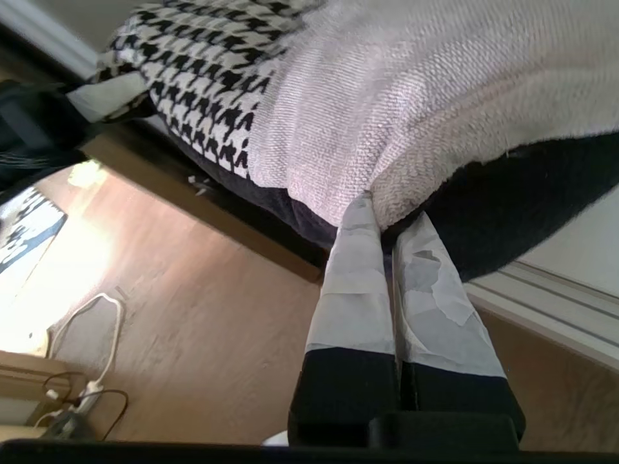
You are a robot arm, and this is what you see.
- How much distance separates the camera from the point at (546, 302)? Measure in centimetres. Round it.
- I'd estimate 65 cm.
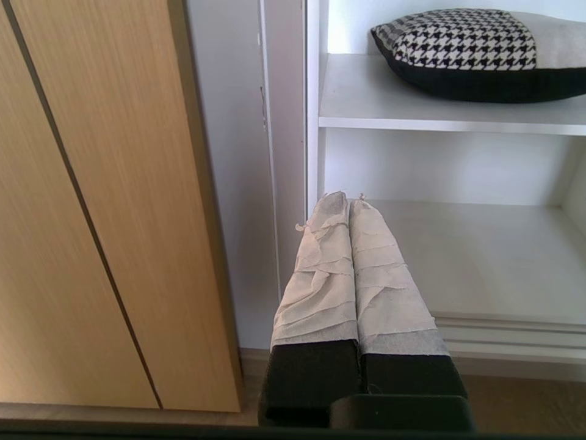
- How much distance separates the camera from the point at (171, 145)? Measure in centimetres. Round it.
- I'd estimate 42 cm.
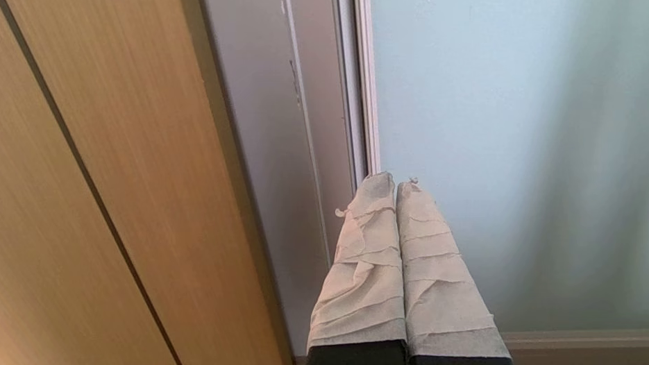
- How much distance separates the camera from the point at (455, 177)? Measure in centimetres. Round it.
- I'd estimate 60 cm.
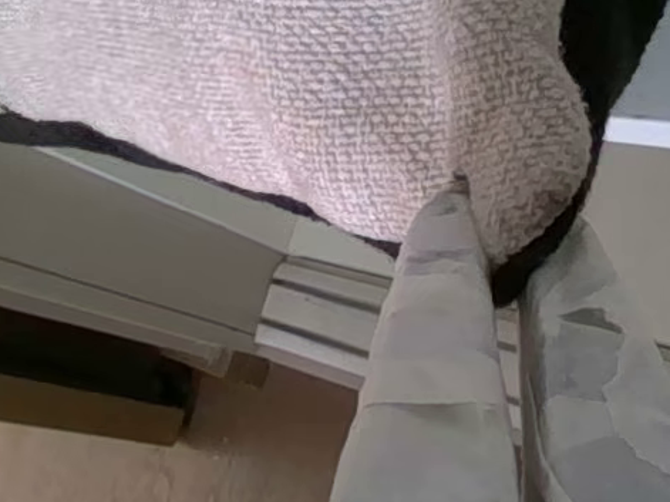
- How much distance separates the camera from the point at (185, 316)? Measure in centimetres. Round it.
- I'd estimate 83 cm.
